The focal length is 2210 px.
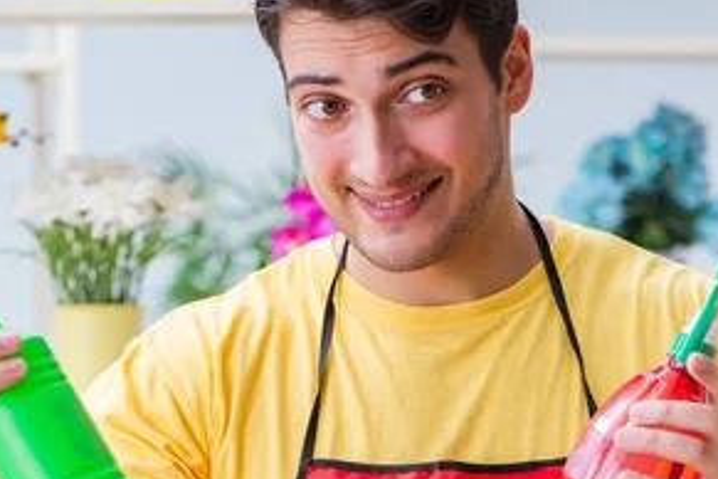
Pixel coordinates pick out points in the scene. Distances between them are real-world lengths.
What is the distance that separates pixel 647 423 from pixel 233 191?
12.0ft

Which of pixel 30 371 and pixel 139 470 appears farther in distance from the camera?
pixel 139 470

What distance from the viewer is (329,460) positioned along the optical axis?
1.84 m

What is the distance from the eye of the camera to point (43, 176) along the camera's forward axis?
284cm

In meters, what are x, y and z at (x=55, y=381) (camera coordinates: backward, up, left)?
(-1.34, -0.09, 0.18)

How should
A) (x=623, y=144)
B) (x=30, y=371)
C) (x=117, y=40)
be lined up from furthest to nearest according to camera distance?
1. (x=117, y=40)
2. (x=623, y=144)
3. (x=30, y=371)

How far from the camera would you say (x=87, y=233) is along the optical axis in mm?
2770

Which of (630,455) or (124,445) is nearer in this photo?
(630,455)

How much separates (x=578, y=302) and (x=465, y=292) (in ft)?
0.33

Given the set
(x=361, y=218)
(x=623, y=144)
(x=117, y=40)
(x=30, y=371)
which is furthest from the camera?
(x=117, y=40)

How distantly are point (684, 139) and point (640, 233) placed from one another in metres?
0.15

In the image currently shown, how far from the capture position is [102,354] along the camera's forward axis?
2.72 m

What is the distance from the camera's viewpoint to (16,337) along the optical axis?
1326mm

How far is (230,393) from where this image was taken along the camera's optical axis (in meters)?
1.86

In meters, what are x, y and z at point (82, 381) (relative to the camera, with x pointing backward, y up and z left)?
(-2.71, -0.17, 0.34)

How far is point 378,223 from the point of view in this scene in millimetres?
1761

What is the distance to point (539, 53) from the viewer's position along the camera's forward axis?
8.57 ft

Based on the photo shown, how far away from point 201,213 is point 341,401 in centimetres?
98

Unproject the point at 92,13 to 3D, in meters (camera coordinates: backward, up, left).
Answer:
(-2.61, 0.26, 0.31)

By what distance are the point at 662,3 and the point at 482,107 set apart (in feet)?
13.1

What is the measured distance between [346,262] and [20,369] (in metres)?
0.63

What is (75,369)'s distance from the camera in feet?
8.92

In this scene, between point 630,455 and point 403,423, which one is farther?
point 403,423
